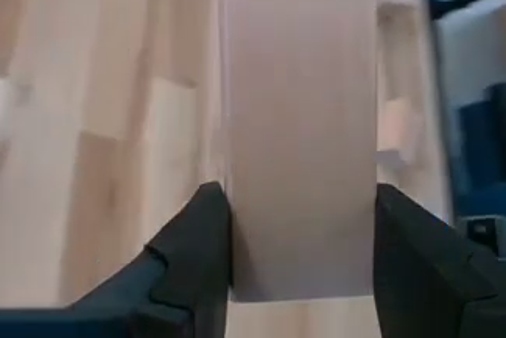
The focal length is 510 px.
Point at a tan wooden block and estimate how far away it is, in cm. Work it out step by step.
Position in the image: (299, 33)
Opposite edges: (224, 146), (374, 146)
Apparent size = 374 - 224 = 150 px
Real size ≈ 3.0 cm
Distance from the camera = focal length · real size / apparent size = 510 · 3.0 / 150 = 10.2 cm
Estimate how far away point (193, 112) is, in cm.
34.7
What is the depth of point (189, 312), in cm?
6.3
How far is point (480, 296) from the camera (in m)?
0.062
